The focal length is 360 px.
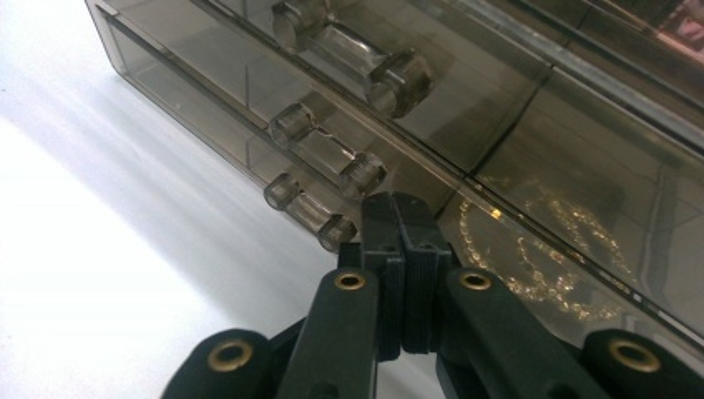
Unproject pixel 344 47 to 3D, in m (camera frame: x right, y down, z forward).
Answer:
(-0.002, -0.031, 0.074)

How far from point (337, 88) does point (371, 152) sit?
1.9cm

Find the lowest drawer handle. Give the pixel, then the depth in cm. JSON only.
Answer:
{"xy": [311, 210], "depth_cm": 13.3}

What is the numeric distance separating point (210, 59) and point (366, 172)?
0.211 ft

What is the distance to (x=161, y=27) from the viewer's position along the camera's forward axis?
0.402 feet

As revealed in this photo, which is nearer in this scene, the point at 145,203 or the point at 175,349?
the point at 175,349

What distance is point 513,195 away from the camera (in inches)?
3.23

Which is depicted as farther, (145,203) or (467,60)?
(145,203)

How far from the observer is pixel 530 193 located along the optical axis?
3.12 inches

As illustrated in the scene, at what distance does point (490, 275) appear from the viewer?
71 millimetres

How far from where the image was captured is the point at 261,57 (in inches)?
4.00

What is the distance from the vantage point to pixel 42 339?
10.8 cm

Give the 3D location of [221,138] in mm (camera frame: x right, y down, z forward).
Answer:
(-52, -24, 145)

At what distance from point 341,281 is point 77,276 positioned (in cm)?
10.2

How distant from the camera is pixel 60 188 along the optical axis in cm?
13.3

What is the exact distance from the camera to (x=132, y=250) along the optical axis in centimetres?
12.7

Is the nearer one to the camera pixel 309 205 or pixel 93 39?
pixel 309 205

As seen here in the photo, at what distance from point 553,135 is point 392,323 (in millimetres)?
49
